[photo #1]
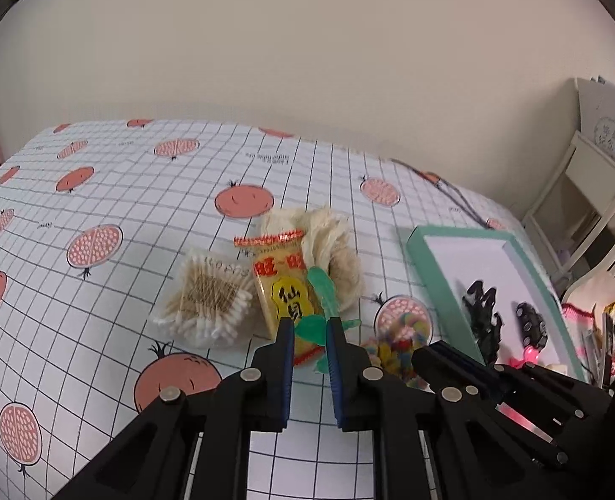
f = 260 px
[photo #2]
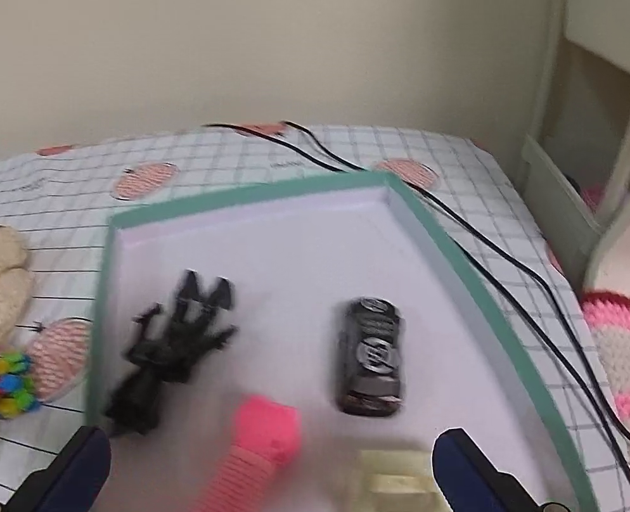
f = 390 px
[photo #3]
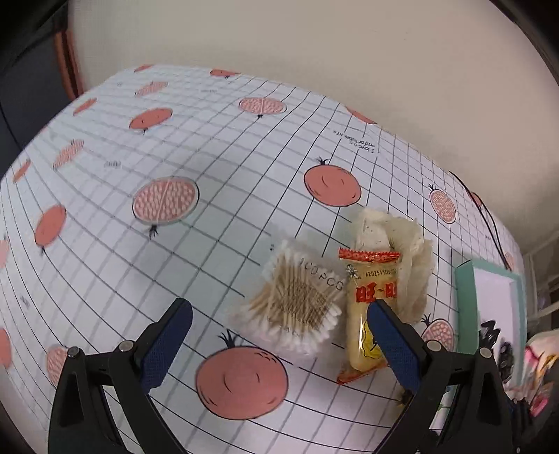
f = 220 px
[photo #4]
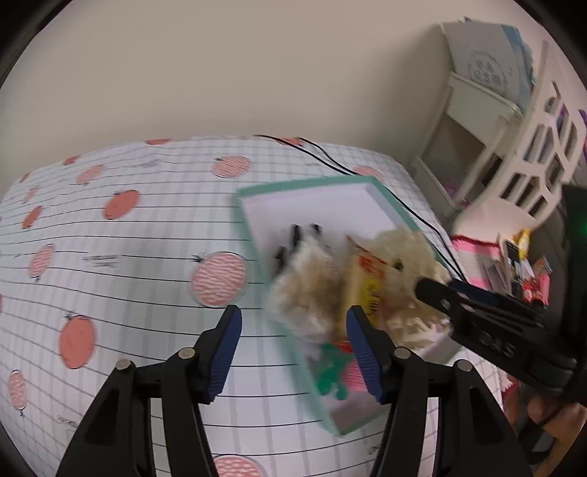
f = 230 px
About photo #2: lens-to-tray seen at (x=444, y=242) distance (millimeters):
257
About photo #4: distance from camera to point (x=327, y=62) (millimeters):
340
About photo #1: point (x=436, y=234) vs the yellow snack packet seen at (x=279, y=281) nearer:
yellow snack packet seen at (x=279, y=281)
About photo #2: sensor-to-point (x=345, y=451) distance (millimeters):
173
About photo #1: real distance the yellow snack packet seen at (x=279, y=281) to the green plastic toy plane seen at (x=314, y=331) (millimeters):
52
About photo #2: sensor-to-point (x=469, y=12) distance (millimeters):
386
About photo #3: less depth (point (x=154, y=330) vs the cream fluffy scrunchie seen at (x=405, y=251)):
point (x=154, y=330)
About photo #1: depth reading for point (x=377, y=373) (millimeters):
76
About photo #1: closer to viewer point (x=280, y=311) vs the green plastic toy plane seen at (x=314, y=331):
green plastic toy plane seen at (x=314, y=331)
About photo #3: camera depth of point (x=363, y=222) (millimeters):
178
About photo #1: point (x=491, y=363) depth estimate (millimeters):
176
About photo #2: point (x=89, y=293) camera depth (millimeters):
250
